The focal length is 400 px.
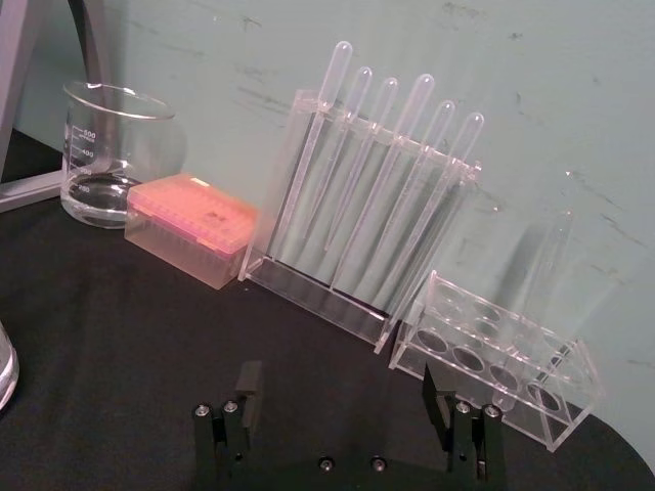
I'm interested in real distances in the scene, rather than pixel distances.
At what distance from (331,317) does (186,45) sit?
308 mm

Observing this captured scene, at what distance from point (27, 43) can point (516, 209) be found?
1.411 feet

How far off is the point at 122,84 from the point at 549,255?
0.47 metres

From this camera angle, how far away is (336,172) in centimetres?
39.5

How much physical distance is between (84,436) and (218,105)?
31.7 cm

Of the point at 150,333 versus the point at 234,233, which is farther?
the point at 234,233

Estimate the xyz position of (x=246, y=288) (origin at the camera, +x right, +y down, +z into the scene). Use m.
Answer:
(-0.076, 0.042, 0.389)

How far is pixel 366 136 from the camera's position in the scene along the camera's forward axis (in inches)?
14.39

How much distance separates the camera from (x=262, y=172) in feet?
1.40

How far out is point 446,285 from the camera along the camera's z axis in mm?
400

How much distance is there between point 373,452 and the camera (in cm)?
28.0

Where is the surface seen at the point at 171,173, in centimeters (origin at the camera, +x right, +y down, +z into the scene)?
(-17.5, -8.3, 45.8)

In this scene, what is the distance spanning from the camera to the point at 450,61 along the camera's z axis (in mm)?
335

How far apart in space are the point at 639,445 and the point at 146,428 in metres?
0.47

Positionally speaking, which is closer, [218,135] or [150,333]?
[150,333]

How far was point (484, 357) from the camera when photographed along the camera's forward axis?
1.198 feet

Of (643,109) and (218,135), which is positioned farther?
(218,135)

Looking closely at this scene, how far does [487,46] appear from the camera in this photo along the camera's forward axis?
32.3cm

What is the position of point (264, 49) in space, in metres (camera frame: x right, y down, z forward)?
(-0.057, -0.186, 0.379)

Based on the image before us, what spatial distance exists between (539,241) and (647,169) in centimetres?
9.6

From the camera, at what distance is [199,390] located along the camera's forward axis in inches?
10.75
